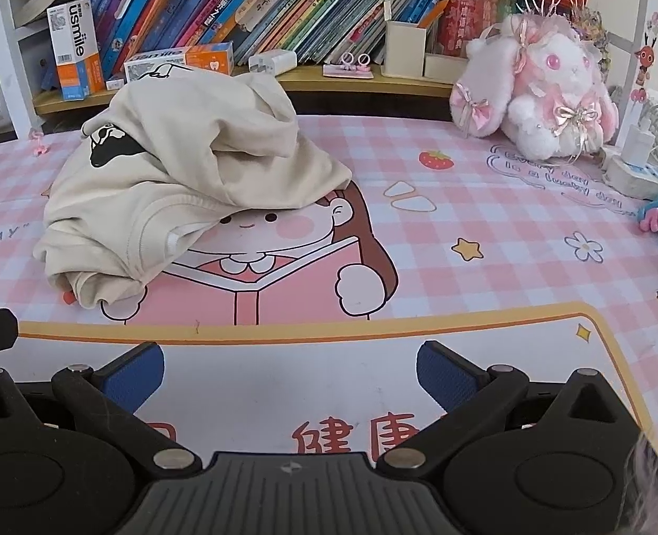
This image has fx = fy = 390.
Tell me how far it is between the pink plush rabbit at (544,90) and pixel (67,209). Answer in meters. 0.477 meters.
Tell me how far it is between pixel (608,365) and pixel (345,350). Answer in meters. 0.185 meters.
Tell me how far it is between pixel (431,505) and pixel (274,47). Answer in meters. 0.552 meters.
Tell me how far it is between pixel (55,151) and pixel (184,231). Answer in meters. 0.335 meters.
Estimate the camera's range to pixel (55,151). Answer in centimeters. 40.0 centimeters.
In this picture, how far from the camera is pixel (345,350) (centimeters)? 22.0 centimeters.
